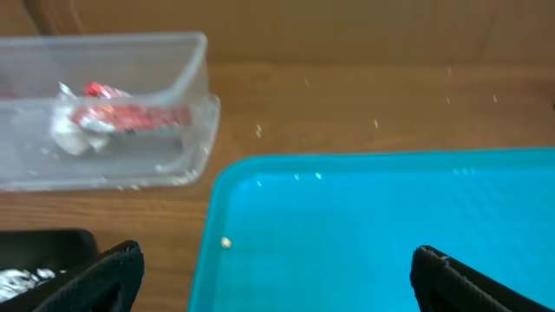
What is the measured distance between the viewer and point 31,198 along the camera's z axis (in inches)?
11.49

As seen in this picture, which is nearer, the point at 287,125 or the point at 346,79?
the point at 287,125

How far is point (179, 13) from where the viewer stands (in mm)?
531

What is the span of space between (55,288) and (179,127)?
0.226 meters

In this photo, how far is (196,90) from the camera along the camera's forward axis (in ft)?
1.052

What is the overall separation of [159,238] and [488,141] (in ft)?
1.308

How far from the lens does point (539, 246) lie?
235 millimetres

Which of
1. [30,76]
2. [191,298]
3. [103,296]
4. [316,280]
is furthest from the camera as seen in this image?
[30,76]

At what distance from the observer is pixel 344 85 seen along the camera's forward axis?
48.3 centimetres

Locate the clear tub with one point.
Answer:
[104,113]

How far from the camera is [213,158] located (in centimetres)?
33.8

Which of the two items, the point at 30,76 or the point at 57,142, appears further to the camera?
the point at 30,76

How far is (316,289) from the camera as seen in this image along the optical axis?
212 millimetres

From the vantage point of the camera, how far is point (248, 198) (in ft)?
0.930

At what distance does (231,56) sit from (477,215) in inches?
19.47

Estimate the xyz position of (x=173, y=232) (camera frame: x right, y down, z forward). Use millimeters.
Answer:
(-96, 69, 257)

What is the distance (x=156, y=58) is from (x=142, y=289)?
0.970ft

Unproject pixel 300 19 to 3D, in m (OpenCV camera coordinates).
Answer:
(0.041, -0.255, 0.519)
